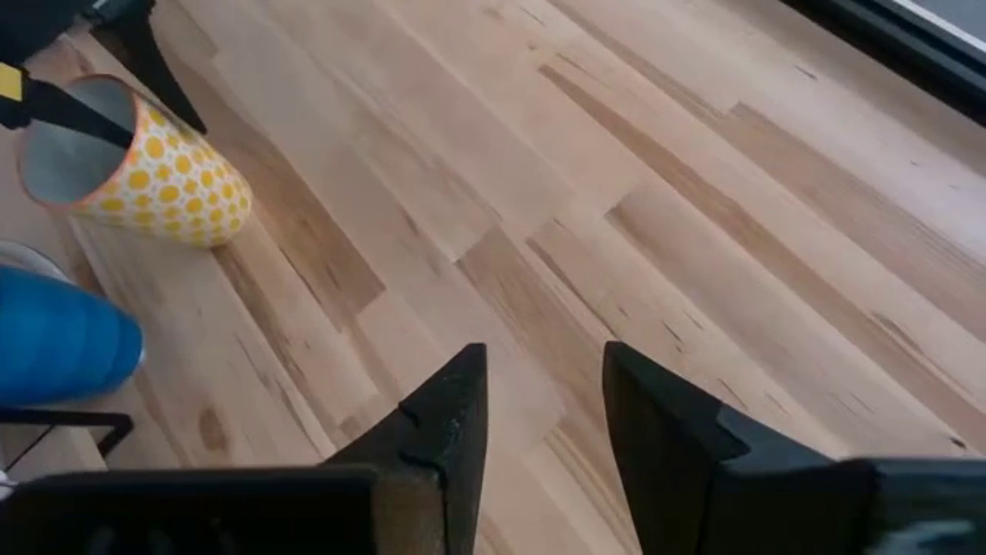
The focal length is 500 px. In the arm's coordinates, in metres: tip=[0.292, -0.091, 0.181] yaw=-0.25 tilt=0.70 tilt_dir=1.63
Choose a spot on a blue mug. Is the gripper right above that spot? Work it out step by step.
Blue mug: pixel (70, 336)
Spot straight below the gripper: (604, 408)
Offset right in the image ≈ -0.316 m
Offset up in the image ≈ 0.041 m
Image right, in the arm's axes = (cos(yaw), sin(yaw)) = (cos(-0.25), sin(-0.25)) = (0.969, -0.247)
Image up, in the arm's axes = (-sin(yaw), cos(yaw)) = (0.247, 0.969)
Move = offset right × image right + offset up × image up = -0.316 × (0.969, -0.247) + 0.041 × (0.247, 0.969) = (-0.296, 0.118) m
Goal = tip + move = (0.292, -0.091) + (-0.296, 0.118) = (-0.004, 0.027) m
Distance to move = √((-0.296)² + 0.118²) = 0.319 m
Lined up (within 0.02 m)? 0.319 ≥ 0.02, so no
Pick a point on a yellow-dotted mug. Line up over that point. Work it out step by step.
Yellow-dotted mug: pixel (162, 190)
Spot straight below the gripper: (604, 408)
Offset right in the image ≈ -0.248 m
Offset up in the image ≈ 0.124 m
Image right, in the arm's axes = (cos(yaw), sin(yaw)) = (cos(-0.25), sin(-0.25)) = (0.969, -0.247)
Image up, in the arm's axes = (-sin(yaw), cos(yaw)) = (0.247, 0.969)
Move = offset right × image right + offset up × image up = -0.248 × (0.969, -0.247) + 0.124 × (0.247, 0.969) = (-0.210, 0.181) m
Goal = tip + move = (0.292, -0.091) + (-0.210, 0.181) = (0.082, 0.090) m
Distance to move = √((-0.210)² + 0.181²) = 0.277 m
Lined up already (within 0.02 m)? 0.277 ≥ 0.02, so no
